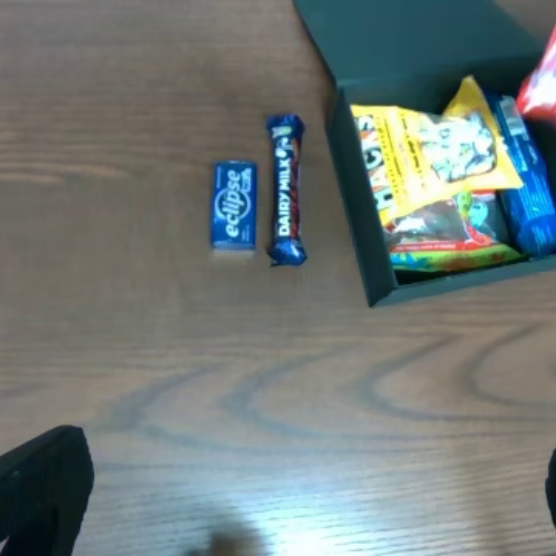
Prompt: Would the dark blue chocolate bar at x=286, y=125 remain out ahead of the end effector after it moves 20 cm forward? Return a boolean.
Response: True

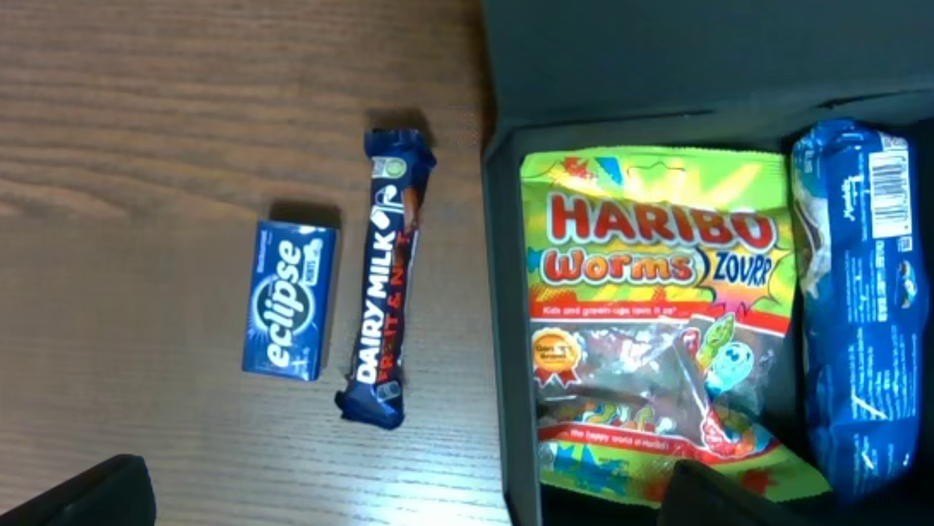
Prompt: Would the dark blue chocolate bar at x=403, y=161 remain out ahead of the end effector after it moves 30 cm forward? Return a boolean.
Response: False

